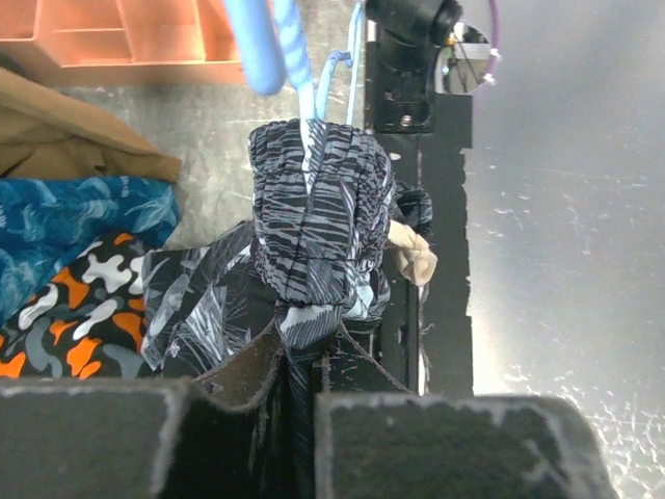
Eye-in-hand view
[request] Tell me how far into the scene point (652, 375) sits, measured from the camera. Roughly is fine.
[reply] approximately 0.46 metres
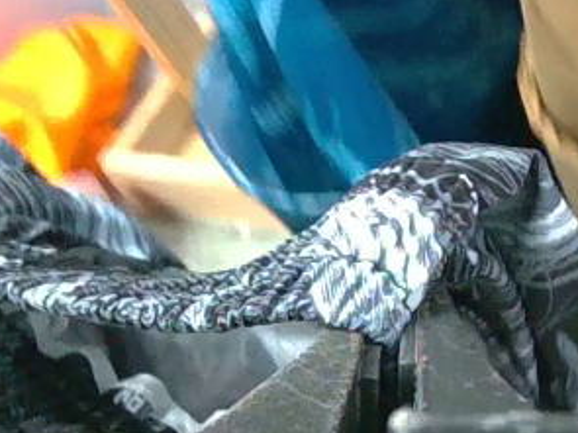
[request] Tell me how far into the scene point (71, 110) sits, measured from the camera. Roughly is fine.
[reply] approximately 0.74 metres
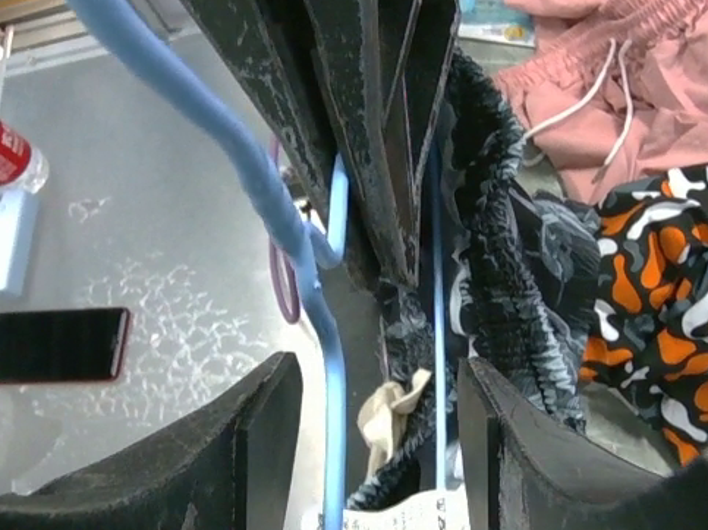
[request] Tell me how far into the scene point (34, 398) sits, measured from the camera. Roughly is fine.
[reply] approximately 0.64 metres
